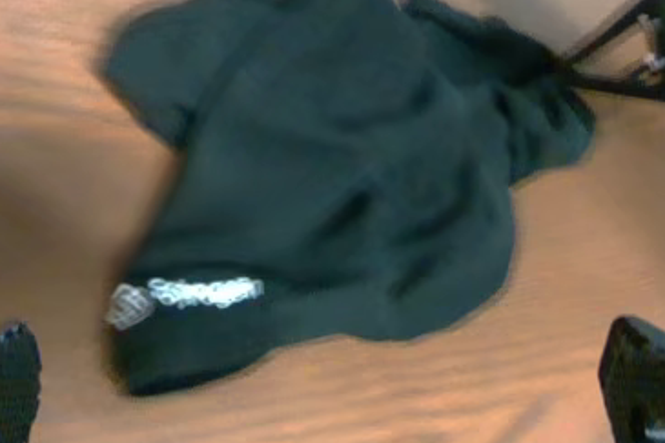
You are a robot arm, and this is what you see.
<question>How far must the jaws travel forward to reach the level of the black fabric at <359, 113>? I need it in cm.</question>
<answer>That'd be 23 cm.</answer>
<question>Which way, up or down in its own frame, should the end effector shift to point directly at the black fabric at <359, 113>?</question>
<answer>It's down.</answer>
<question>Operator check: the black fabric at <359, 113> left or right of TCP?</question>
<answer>Right!</answer>
